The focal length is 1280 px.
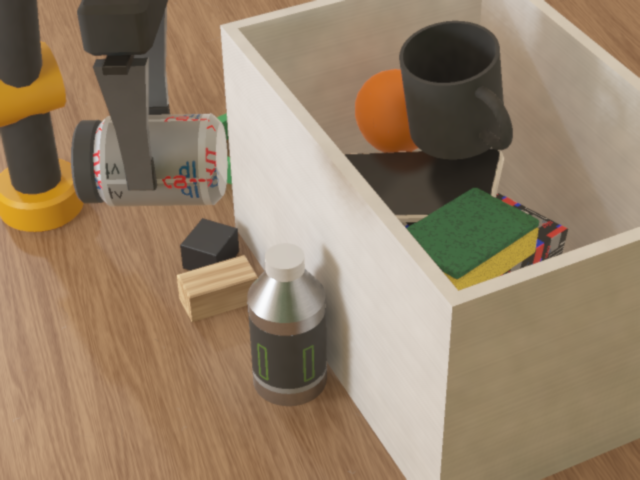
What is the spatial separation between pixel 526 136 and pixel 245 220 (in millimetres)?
266

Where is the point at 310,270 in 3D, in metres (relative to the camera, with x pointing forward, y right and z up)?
(1.043, -0.008, -0.025)

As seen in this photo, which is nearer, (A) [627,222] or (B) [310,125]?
(B) [310,125]

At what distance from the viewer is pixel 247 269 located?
1120mm

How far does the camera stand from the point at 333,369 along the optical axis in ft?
3.50

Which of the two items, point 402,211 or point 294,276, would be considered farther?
point 402,211

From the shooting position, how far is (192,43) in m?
1.46

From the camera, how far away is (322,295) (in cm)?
99.6

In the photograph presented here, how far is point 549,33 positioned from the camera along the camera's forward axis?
1077mm

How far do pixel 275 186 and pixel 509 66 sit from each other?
0.25 metres

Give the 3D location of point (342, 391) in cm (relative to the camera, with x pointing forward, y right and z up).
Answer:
(105.0, 1.8, -12.4)

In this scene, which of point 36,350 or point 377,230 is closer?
point 377,230

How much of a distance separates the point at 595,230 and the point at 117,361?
0.42m

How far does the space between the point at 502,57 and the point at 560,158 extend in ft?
0.37

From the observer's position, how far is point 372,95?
1.10m

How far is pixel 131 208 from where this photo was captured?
1.24m

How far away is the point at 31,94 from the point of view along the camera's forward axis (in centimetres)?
112.4
